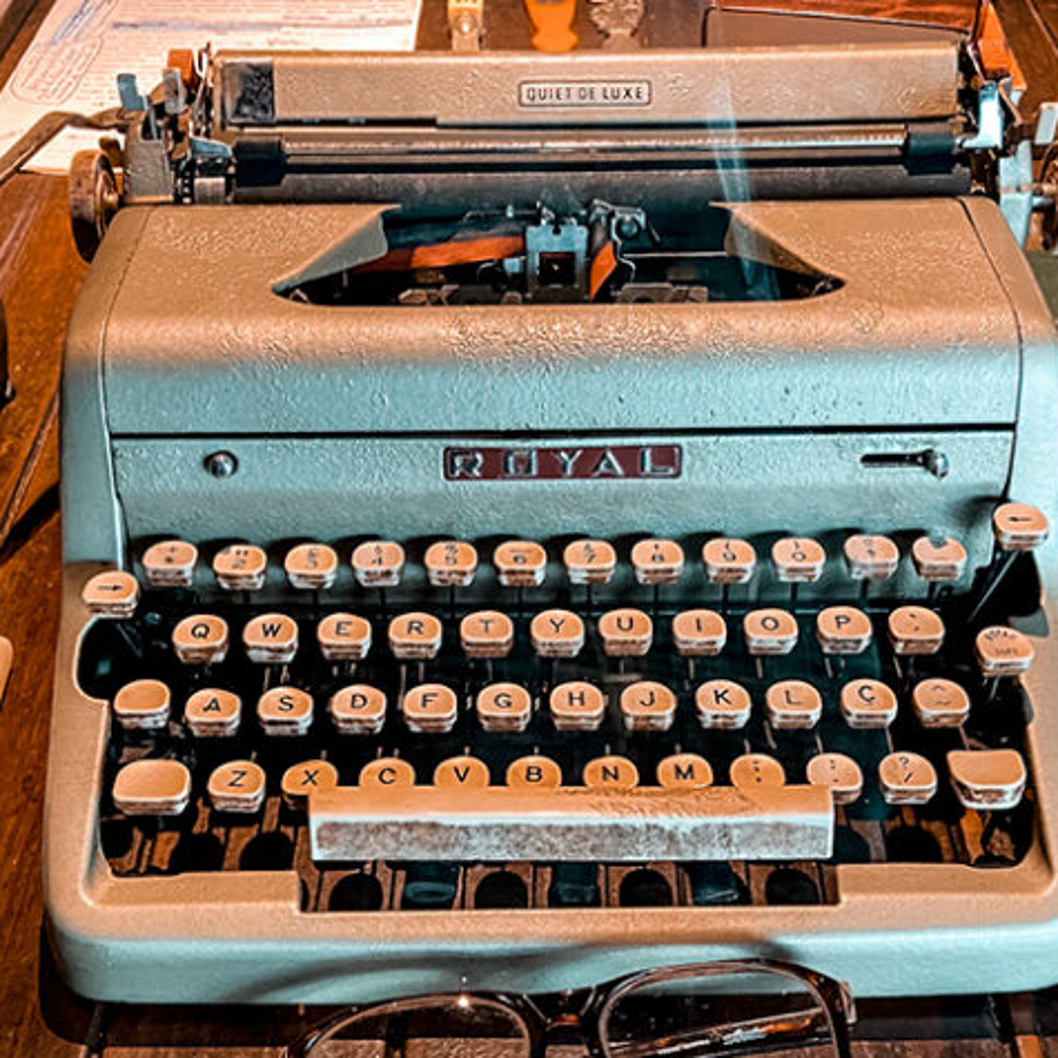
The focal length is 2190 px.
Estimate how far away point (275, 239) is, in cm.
61.9
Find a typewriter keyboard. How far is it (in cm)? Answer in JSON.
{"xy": [566, 711], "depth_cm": 56.1}
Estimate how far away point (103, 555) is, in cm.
59.8
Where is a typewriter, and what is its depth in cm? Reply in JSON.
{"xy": [566, 533], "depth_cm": 60.3}
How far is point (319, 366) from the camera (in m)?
0.580
